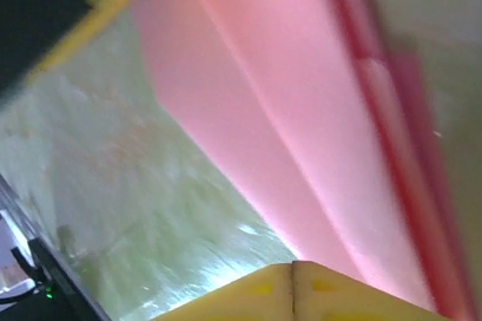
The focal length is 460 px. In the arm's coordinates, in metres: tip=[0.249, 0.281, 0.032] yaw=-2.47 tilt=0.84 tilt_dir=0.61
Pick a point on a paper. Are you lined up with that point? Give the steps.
Paper: pixel (292, 82)
Going straight down, the gripper lands at: (359, 238)
Offset right in the picture ≈ -0.019 m
Offset up in the picture ≈ 0.033 m
Picture right, in the arm's axes = (cos(yaw), sin(yaw)) = (cos(-2.47), sin(-2.47)) = (-0.783, -0.622)
Picture up, in the arm's axes = (-sin(yaw), cos(yaw)) = (0.622, -0.783)
Move = offset right × picture right + offset up × picture up = -0.019 × (-0.783, -0.622) + 0.033 × (0.622, -0.783) = (0.035, -0.014) m
Target = tip + move = (0.249, 0.281) + (0.035, -0.014) = (0.284, 0.267) m
Distance to move = √(0.035² + (-0.014)²) = 0.038 m
Lined up (within 0.02 m)? 0.038 ≥ 0.02, so no
